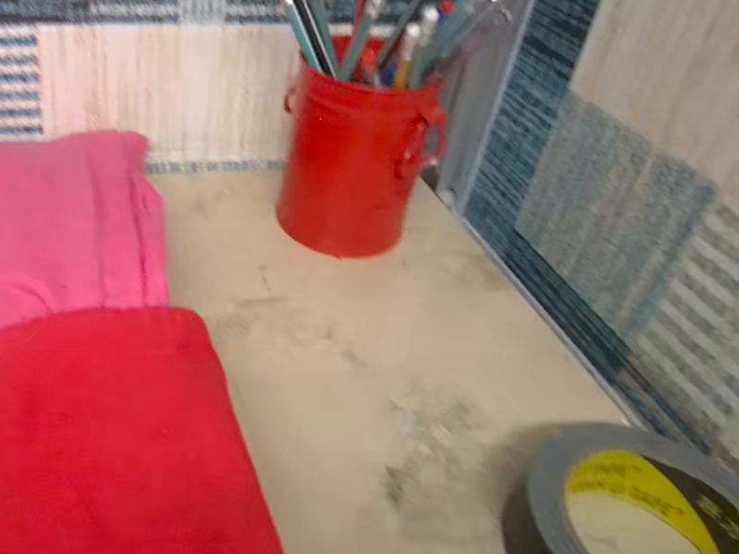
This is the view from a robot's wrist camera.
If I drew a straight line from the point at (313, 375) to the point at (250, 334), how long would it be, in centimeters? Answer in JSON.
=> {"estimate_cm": 4.3}
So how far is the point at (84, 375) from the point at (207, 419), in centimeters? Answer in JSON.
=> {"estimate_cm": 6.0}
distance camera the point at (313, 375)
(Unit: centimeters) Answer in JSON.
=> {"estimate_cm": 36.1}
